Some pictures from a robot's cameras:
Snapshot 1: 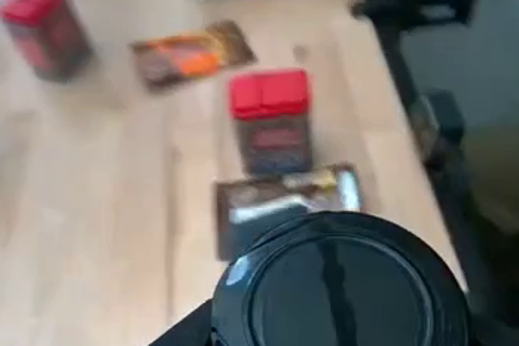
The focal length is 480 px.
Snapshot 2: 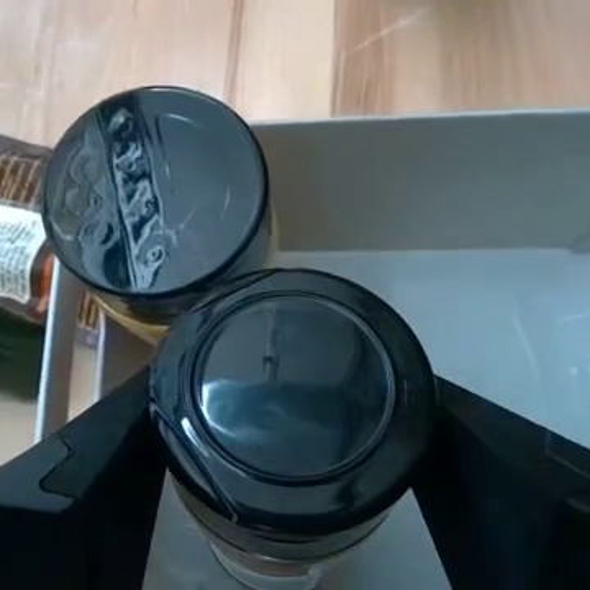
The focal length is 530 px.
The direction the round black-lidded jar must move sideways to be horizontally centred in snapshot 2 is right.
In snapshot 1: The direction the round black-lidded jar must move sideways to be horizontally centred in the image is left.
